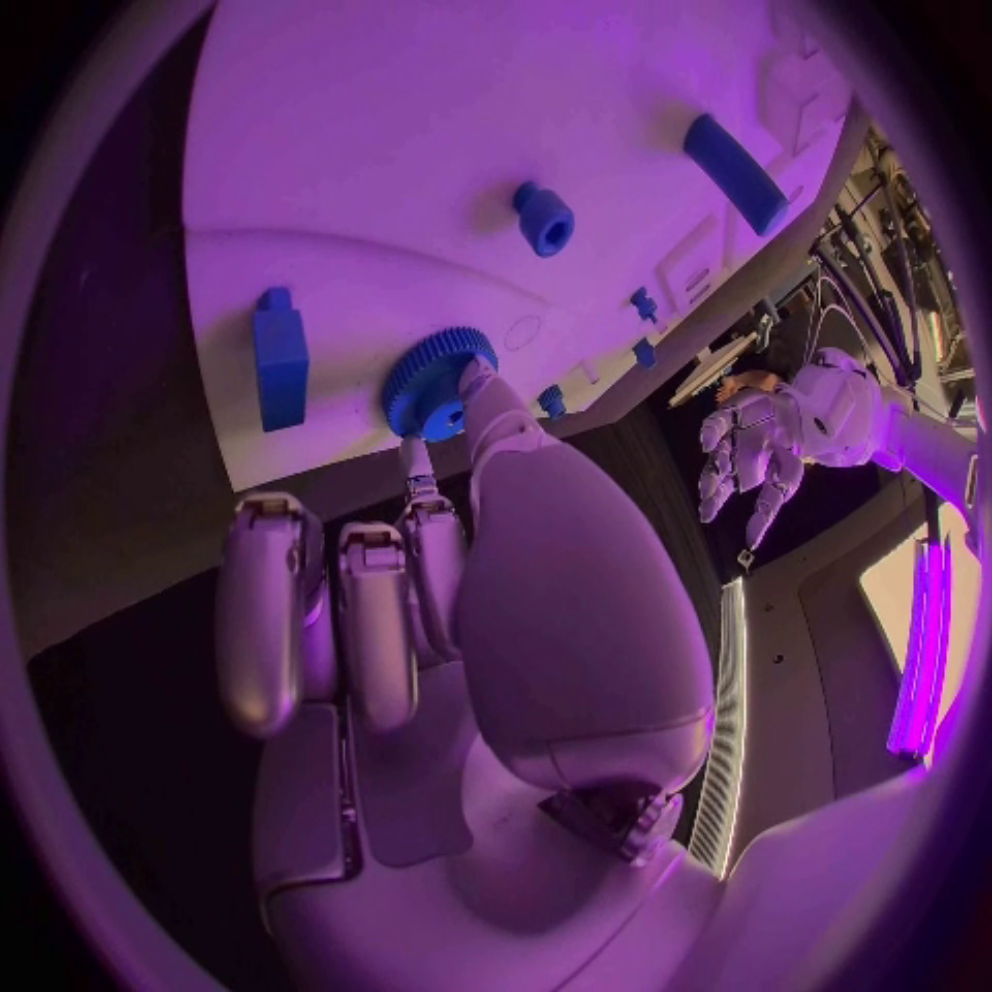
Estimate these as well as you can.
> How long is the blue rectangular block @ (x=280, y=354) from one end to the other?
1. 2 centimetres 2. 1 centimetre 3. 3 centimetres
3. 3 centimetres
